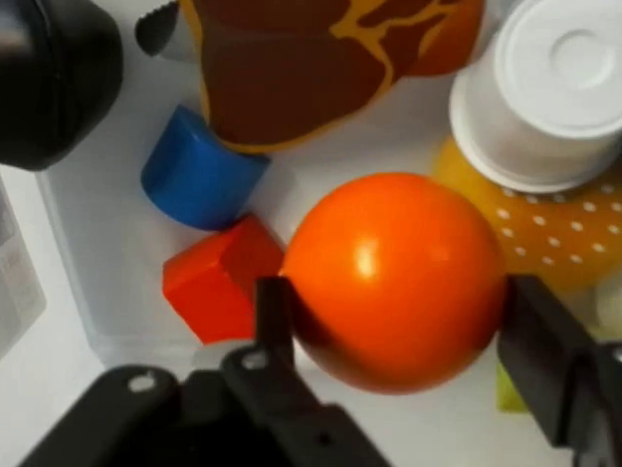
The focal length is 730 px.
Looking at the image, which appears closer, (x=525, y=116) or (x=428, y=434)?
(x=525, y=116)

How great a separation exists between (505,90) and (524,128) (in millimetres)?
10

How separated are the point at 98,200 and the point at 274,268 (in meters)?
0.070

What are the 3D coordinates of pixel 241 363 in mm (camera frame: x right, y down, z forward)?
(-12, 22, 123)

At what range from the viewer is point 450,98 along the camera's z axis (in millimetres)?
223

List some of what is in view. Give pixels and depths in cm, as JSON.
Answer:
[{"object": "white cup", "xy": [578, 59], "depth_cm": 16.7}, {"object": "red block", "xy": [215, 283], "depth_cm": 23.2}]

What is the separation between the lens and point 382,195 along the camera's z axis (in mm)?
164

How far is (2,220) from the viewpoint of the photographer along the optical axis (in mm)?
246

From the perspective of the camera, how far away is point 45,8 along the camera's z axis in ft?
0.623

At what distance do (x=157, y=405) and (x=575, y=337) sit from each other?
0.252 ft

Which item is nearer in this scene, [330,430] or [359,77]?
[330,430]

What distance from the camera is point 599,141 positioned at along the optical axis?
0.174 metres

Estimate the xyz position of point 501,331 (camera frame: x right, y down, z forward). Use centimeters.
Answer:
(4.3, 2.2, 16.9)

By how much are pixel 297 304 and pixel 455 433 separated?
0.519ft

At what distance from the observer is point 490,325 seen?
0.164m

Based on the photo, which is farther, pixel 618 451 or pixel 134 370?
pixel 134 370

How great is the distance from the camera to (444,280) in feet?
0.511

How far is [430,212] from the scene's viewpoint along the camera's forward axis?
6.32 inches
